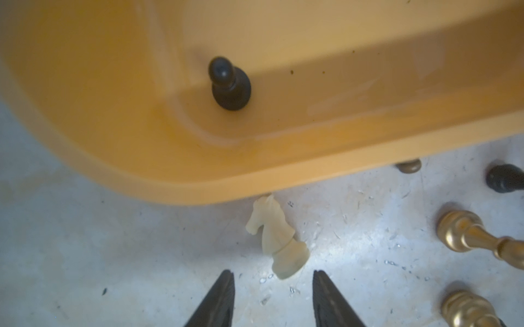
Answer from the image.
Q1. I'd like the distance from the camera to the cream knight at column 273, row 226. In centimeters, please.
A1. Approx. 10.8 centimeters.

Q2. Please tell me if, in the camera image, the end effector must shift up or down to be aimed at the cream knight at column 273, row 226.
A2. Up.

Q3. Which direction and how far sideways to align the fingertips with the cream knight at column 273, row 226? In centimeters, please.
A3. Right 0.4 centimeters.

